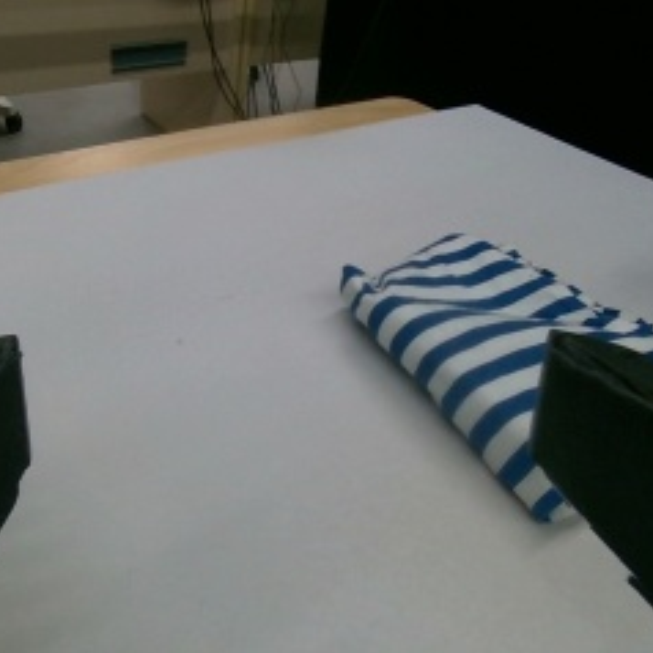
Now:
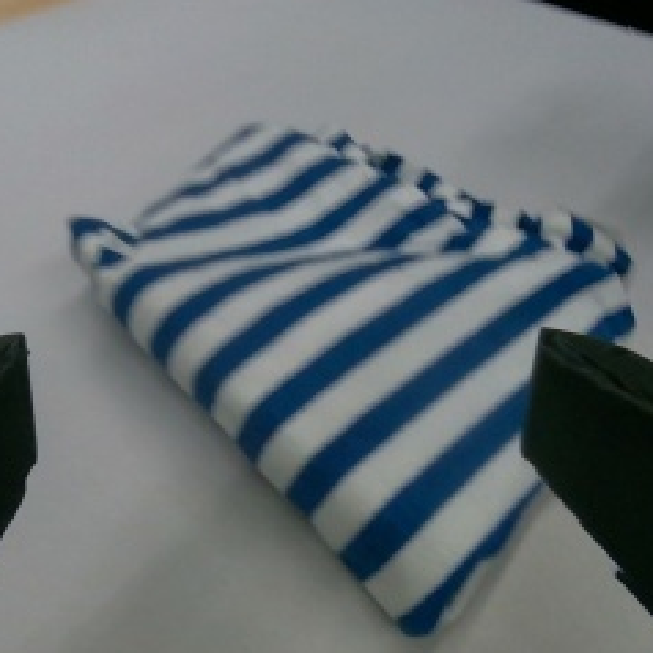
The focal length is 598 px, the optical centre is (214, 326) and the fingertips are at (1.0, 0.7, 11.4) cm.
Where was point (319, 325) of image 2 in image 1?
[503, 342]
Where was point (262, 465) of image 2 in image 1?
[456, 417]
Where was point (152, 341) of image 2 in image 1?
[393, 340]
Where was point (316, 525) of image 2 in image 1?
[485, 457]
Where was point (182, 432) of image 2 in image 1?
[404, 398]
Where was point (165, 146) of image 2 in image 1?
[394, 236]
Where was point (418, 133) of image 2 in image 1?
[569, 262]
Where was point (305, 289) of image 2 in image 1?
[494, 324]
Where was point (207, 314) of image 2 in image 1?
[434, 325]
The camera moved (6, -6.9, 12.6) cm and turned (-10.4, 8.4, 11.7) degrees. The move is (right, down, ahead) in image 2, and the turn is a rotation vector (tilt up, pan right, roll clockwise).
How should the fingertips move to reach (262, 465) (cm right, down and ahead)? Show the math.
Match in image 1: (456, 417)
Lens distortion: small
Without the rotation = (456, 417) rotated by (10.4, -8.4, -11.7) degrees = (360, 267)
Parallax in y = 267 - 465 = -198 px
Pixels from centre = 267 - 326 = -59 px
Depth = (focal length * move down - pixels from centre * move ahead) / parallax = (598 * (-6.9) - (-59) * 12.6) / (-198) = (-4126.2 - (-743.4)) / (-198) = -3382.8 / (-198) = 17.1 cm
Right of the camera = (x - centre x) * depth / focal length = (262 - 214) * 17.1 / 598 = 1.4 cm
Down from the camera = (y - centre y) * depth / focal length = (465 - 326) * 17.1 / 598 = 4.0 cm
Offset = (right, down, depth) - fingertips = (1.4, 4.0, 17.1) - (1.0, 0.7, 11.4) = (0.4, 3.3, 5.7) cm
Between the fingers? no
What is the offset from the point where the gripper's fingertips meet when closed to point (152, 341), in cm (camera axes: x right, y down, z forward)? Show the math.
Match in image 1: (393, 340)
Lens distortion: small
Without the rotation = (393, 340) rotated by (10.4, -8.4, -11.7) degrees = (292, 205)
Parallax in x = 292 - 152 = 140 px
Pixels from centre = 292 - 214 = 78 px
Depth = (focal length * move right - pixels from centre * move ahead) / parallax = (598 * 6 - 78 * 12.6) / 140 = (3588 - 982.8) / 140 = 2605.2 / 140 = 18.6 cm
Right of the camera = (x - centre x) * depth / focal length = (152 - 214) * 18.6 / 598 = -1.9 cm
Down from the camera = (y - centre y) * depth / focal length = (341 - 326) * 18.6 / 598 = 0.5 cm
Offset = (right, down, depth) - fingertips = (-1.9, 0.5, 18.6) - (1.0, 0.7, 11.4) = (-2.9, -0.2, 7.2) cm
Between the fingers? no
